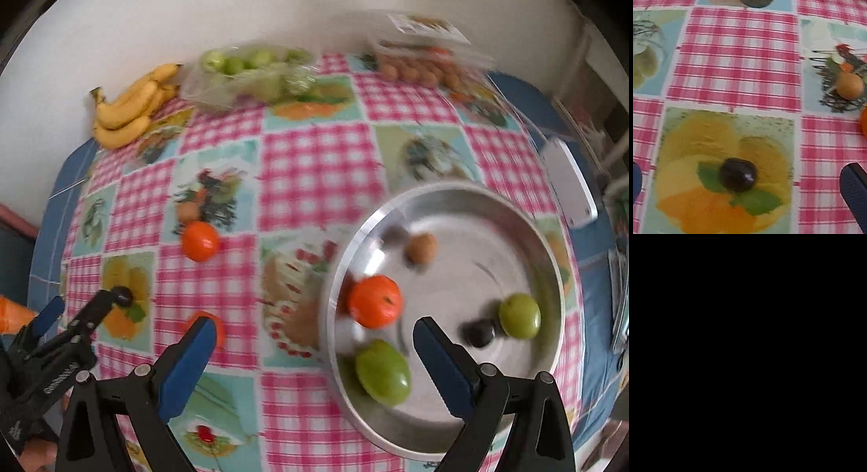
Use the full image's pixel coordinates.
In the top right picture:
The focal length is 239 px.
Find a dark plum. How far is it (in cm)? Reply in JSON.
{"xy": [739, 174], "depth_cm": 15.9}
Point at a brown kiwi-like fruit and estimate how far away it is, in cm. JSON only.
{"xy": [850, 85], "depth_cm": 20.1}
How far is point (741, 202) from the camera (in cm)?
17.1
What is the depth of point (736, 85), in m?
0.220
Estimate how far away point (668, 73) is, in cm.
22.7
